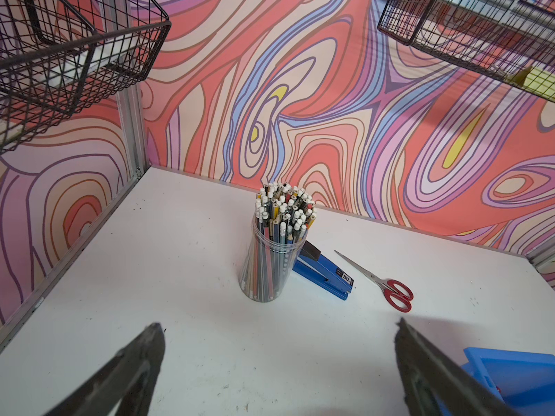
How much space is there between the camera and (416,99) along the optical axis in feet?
1.621

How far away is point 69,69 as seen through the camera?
0.173m

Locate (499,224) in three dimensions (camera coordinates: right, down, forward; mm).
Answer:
(646, 44, 682)

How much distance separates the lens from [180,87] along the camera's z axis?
19.36 inches

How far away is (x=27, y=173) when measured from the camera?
31.5 cm

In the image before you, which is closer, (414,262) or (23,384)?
(23,384)

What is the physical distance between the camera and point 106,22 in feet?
1.272

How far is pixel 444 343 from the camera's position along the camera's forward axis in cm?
44.5

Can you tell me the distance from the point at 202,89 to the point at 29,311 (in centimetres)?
44.9

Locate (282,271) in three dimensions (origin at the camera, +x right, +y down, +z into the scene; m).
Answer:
(0.008, 0.092, 0.366)

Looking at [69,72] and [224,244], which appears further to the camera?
[224,244]

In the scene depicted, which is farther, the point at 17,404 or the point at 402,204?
the point at 402,204

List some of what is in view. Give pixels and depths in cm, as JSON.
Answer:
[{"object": "tabletop", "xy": [176, 258], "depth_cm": 42.5}]

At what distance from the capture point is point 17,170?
0.300m

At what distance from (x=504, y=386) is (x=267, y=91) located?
0.643m

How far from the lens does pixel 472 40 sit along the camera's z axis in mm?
409

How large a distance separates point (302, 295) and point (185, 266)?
8.70 inches

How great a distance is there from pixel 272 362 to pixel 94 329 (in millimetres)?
251
